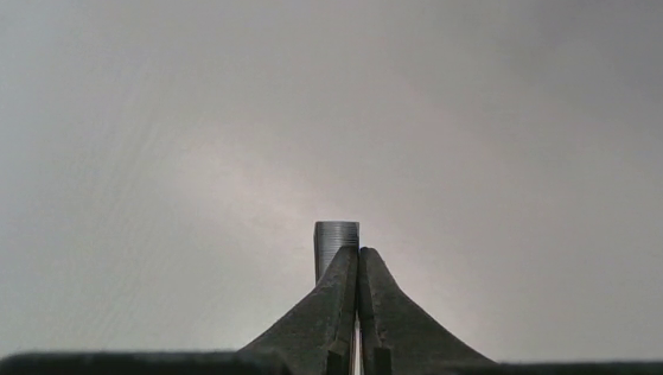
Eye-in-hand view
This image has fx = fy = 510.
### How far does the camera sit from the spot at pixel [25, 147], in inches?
11.4 in.

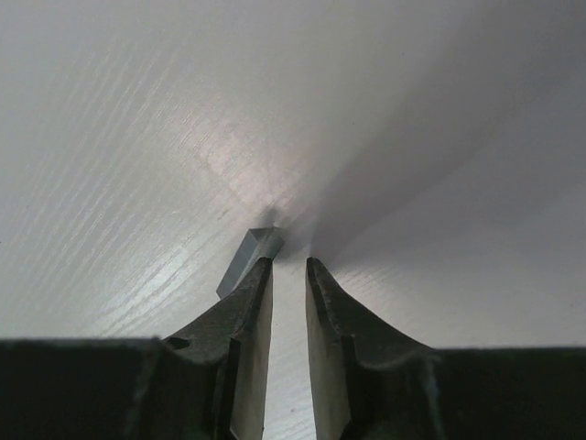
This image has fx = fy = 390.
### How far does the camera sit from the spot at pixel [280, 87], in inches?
4.8 in.

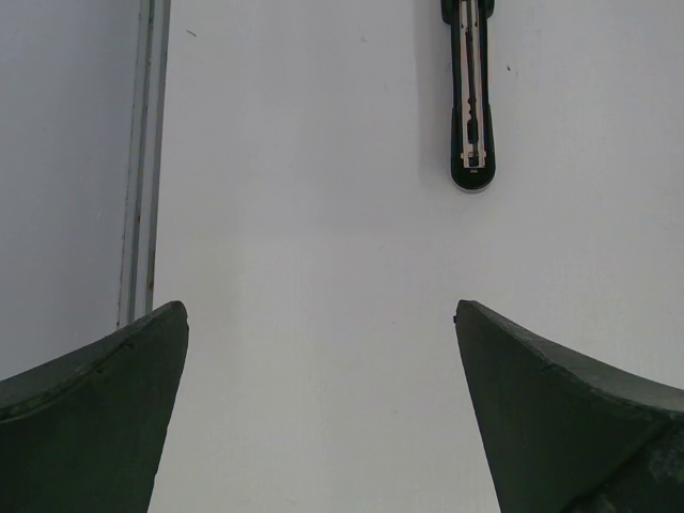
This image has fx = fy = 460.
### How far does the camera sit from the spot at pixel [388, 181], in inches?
13.3 in.

